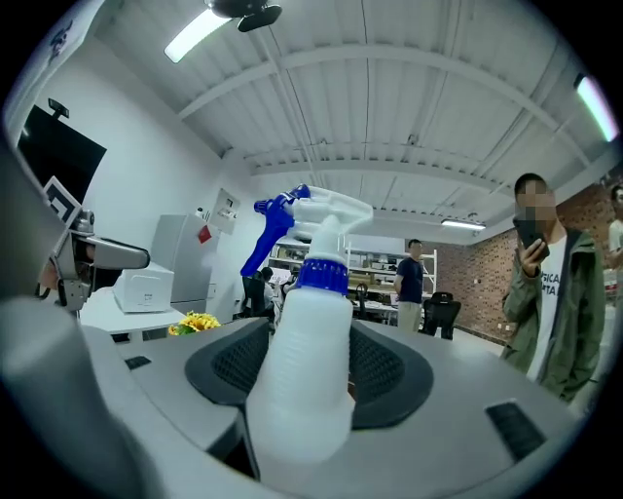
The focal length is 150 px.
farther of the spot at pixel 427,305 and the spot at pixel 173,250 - The spot at pixel 427,305.
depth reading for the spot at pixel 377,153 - 1.7m.
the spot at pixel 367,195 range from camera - 2.7m.
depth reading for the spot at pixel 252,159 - 2.1m.
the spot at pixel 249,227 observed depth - 2.5m.
